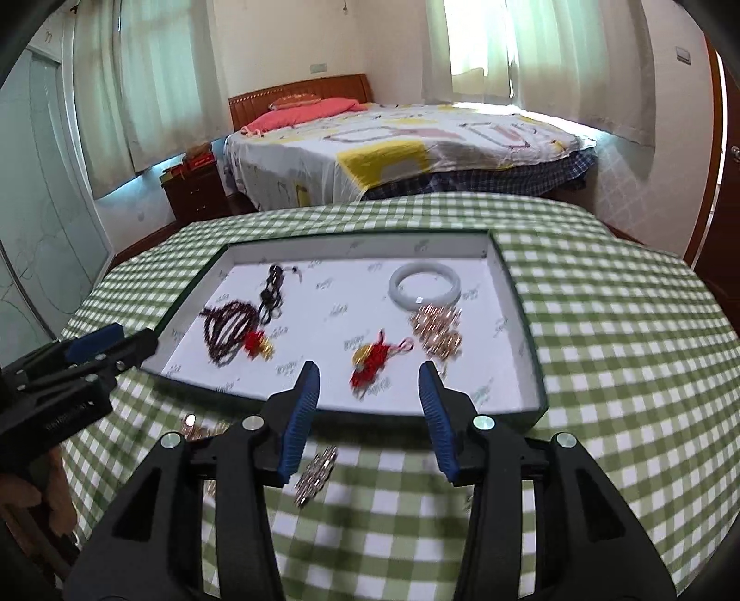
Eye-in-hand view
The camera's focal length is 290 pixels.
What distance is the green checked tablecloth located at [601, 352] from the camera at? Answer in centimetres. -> 18.7 centimetres
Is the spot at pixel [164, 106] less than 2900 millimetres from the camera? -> yes
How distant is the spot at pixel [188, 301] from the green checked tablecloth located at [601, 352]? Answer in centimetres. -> 42.2 centimetres
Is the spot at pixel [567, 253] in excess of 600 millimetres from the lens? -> no
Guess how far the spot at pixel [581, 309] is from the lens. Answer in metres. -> 0.228 metres
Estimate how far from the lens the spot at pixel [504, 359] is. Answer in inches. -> 8.0 inches
